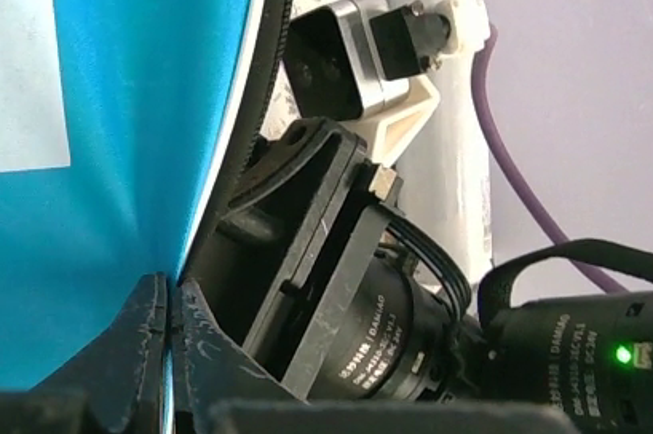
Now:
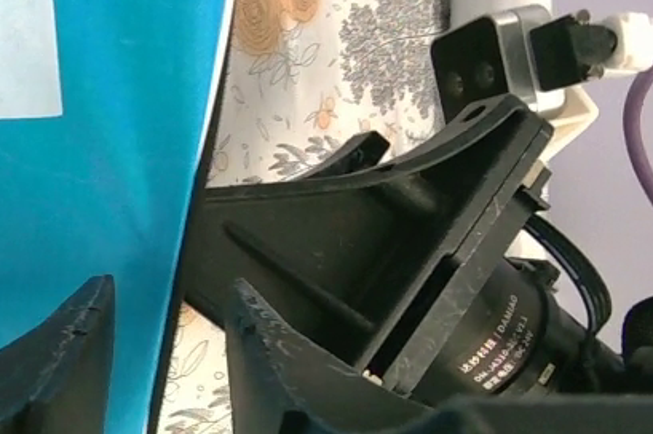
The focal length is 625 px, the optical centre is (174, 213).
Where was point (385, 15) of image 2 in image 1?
hidden
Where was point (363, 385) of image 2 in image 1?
on the gripper
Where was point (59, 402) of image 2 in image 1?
on the gripper
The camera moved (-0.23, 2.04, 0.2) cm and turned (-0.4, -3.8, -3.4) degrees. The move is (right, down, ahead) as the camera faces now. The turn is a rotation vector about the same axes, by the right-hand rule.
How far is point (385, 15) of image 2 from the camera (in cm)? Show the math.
In image 1: hidden, so can't triangulate
Estimated depth ≈ 39.2 cm
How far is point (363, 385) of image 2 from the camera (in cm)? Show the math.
In image 1: it moves with the camera, so can't triangulate
Estimated depth ≈ 8.4 cm
